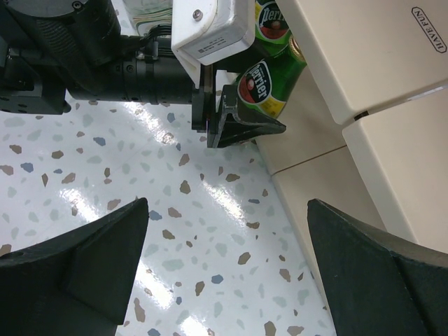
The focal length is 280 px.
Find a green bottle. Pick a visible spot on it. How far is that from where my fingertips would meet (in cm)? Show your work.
Where the fingertips would meet: at (226, 205), depth ≈ 14.9 cm
Green bottle: at (267, 84), depth ≈ 25.8 cm
Forward = object depth - fingertip depth = 25.8 - 14.9 = 10.9 cm
Right of the fingertips ≈ 3.7 cm
Down from the fingertips ≈ -10.0 cm
Total distance = √(forward² + right² + down²) = √(10.9² + 3.7² + (-10.0)²) = 15.2 cm
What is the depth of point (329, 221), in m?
0.117
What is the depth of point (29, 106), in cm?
22.4
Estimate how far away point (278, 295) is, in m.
0.375
